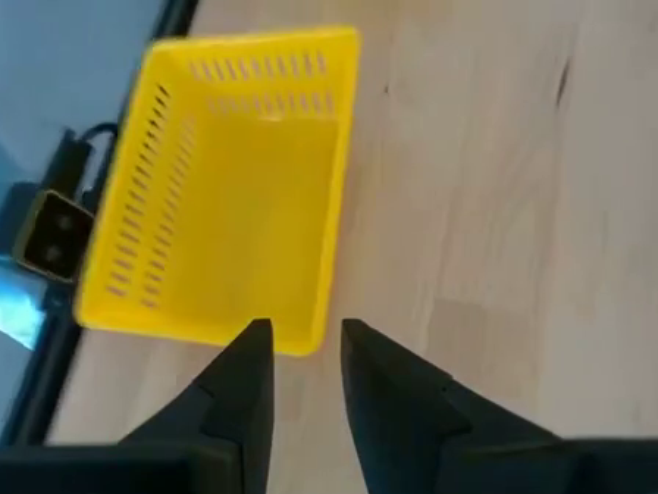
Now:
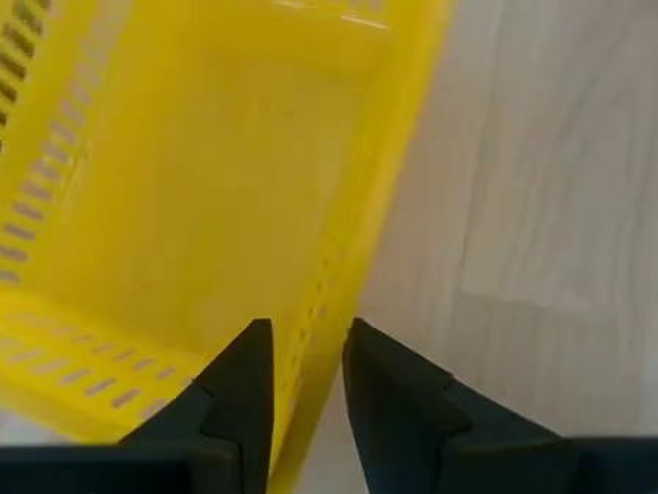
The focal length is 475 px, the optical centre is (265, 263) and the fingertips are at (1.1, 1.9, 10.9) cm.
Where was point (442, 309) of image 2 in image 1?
[426, 310]
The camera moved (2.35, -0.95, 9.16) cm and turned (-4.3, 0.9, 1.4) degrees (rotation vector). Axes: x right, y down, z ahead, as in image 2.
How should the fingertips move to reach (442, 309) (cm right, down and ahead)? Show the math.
Same point in image 1: (426, 310)
Lens distortion: small
With the camera's turn undone = (426, 310) rotated by (4.3, -0.9, -1.4) degrees = (418, 270)
Shift in y = 270 - 309 = -39 px
Pixels from centre = 270 - 263 = 7 px
Depth = (focal length * move down - pixels from centre * move ahead) / shift = (475 * (-0.95) - 7 * 9.16) / (-39) = (-451.25 - 64.12) / (-39) = -515.37 / (-39) = 13.2 cm
Right of the camera = (x - centre x) * depth / focal length = (442 - 265) * 13.2 / 475 = 4.9 cm
Down from the camera = (y - centre y) * depth / focal length = (309 - 263) * 13.2 / 475 = 1.3 cm
From the fingertips = (right, down, depth) - fingertips = (4.9, 1.3, 13.2) - (1.1, 1.9, 10.9) = (3.8, -0.6, 2.3) cm
Between the fingers? no
